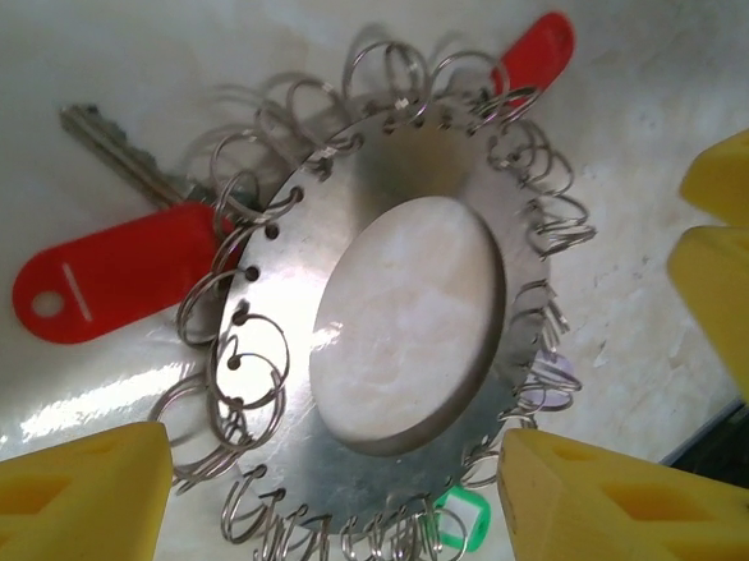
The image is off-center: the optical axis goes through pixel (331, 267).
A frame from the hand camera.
> I need the 3D location of the silver key in the camera's coordinate frame (x right, y down, z forward). What is it in centimetres?
(-4.9, -2.8, 10.6)
> Estimate the position of the green tag with respect to the gripper's fingertips: three numbers x, y, z in centimetres, camera axes x right, y down, z forward.
(5.3, 6.2, 11.0)
